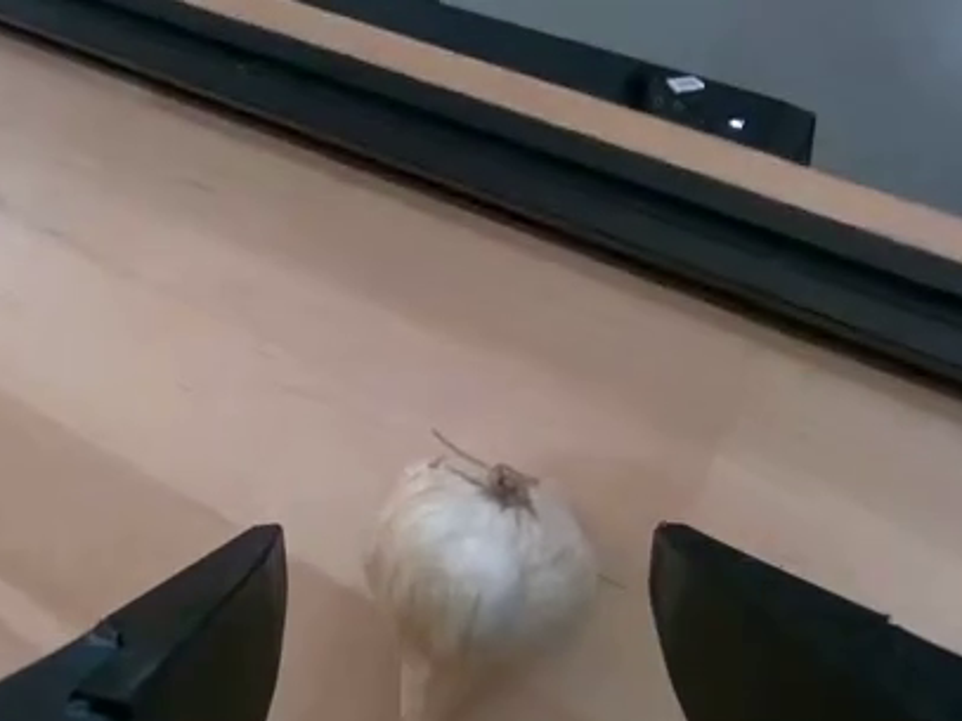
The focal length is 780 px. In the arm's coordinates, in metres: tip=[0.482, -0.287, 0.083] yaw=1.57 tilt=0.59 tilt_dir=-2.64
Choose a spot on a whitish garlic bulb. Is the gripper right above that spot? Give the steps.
Whitish garlic bulb: at (478, 580)
Spot straight below the gripper: (519, 559)
Error right in the image ~ -0.008 m
Error up in the image ~ -0.004 m
Image right, in the arm's axes = (cos(yaw), sin(yaw)) = (cos(1.57), sin(1.57)) = (0.001, 1.000)
Image up, in the arm's axes = (-sin(yaw), cos(yaw)) = (-1.000, 0.001)
Move = error right * image right + error up * image up = -0.008 * (0.001, 1.000) + (-0.004) * (-1.000, 0.001) = (0.004, -0.008) m
New position = tip + move = (0.482, -0.287) + (0.004, -0.008) = (0.486, -0.295) m
Length of the move = sqrt(0.004**2 + (-0.008)**2) = 0.009 m
Lined up (within 0.02 m)? 0.009 < 0.02, so yes
